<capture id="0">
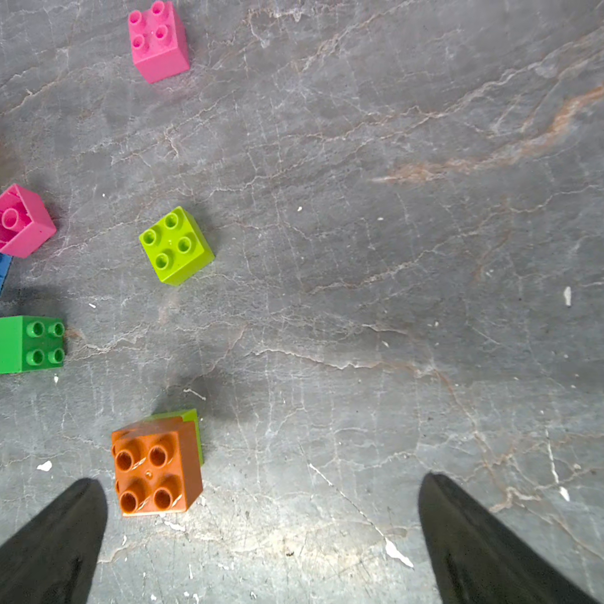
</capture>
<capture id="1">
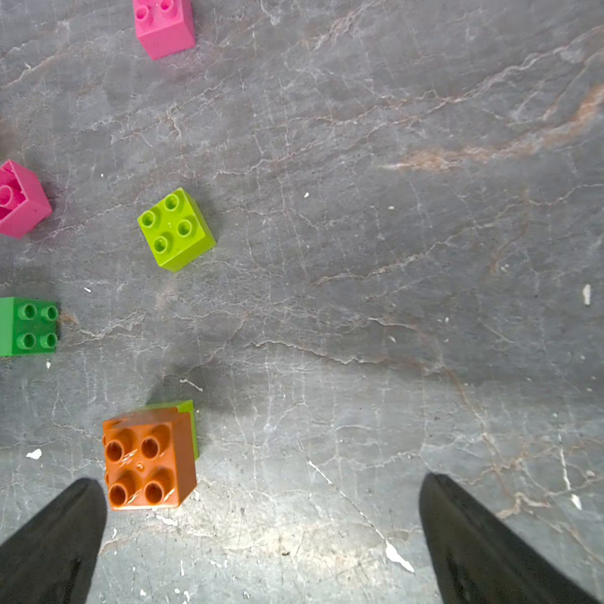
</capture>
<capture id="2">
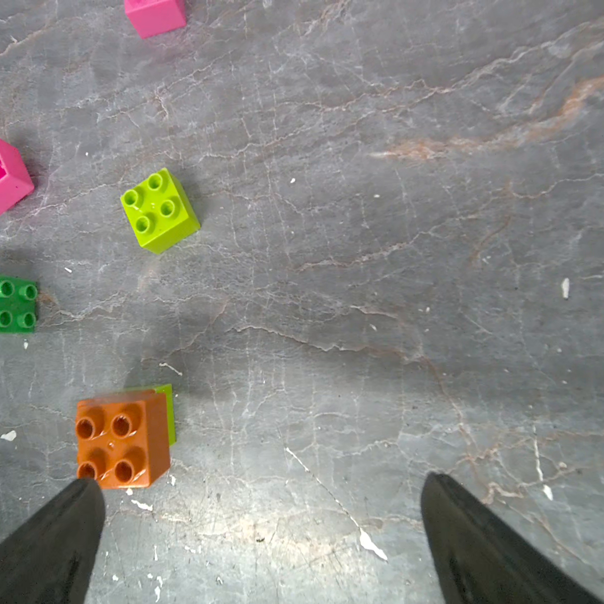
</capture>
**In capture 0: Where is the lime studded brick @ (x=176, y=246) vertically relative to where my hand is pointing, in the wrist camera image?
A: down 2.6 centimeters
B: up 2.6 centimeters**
B: up 2.6 centimeters

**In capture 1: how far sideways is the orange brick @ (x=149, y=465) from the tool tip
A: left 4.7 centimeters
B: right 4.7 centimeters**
A: left 4.7 centimeters

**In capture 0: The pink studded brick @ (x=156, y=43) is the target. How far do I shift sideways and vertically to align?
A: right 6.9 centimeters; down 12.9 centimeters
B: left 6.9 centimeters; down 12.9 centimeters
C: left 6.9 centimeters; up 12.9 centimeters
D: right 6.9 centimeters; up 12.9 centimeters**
C: left 6.9 centimeters; up 12.9 centimeters

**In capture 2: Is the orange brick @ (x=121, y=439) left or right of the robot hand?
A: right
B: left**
B: left

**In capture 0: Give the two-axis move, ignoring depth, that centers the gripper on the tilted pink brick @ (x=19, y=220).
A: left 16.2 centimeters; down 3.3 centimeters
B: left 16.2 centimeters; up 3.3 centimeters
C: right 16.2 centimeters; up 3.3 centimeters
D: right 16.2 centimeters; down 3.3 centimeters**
B: left 16.2 centimeters; up 3.3 centimeters

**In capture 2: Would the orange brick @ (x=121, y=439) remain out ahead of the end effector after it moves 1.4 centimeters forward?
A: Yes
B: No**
A: Yes

